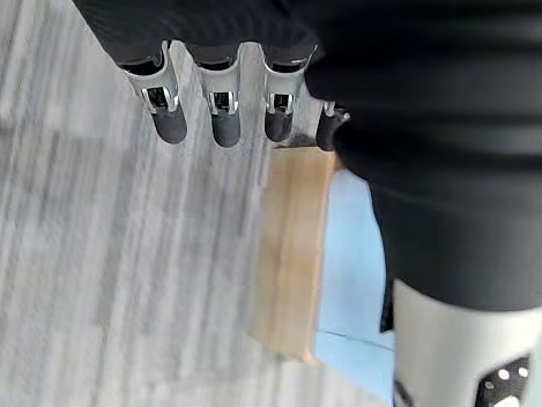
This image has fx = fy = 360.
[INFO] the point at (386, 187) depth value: 0.063 meters
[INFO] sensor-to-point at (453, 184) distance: 0.054 meters
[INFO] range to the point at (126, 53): 0.103 meters
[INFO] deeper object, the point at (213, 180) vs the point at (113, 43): The point at (213, 180)
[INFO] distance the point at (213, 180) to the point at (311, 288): 0.284 meters
